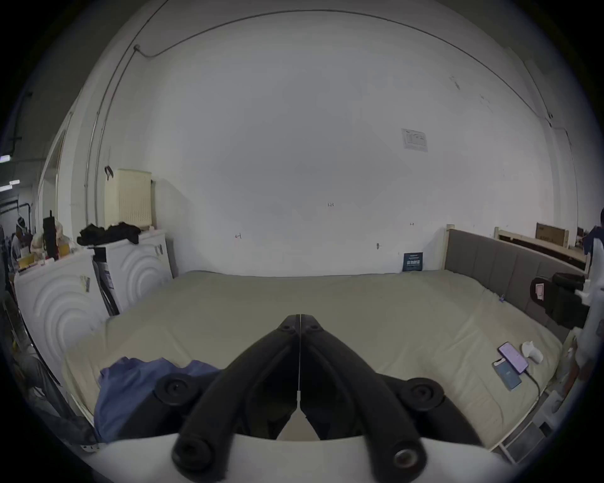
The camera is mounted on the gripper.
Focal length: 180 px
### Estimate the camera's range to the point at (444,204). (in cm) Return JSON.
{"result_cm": 109}

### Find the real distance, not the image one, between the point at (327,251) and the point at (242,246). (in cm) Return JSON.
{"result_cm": 60}

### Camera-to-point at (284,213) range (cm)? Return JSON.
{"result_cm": 117}

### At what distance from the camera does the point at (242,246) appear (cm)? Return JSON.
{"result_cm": 122}

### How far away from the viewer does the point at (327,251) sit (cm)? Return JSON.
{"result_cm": 120}

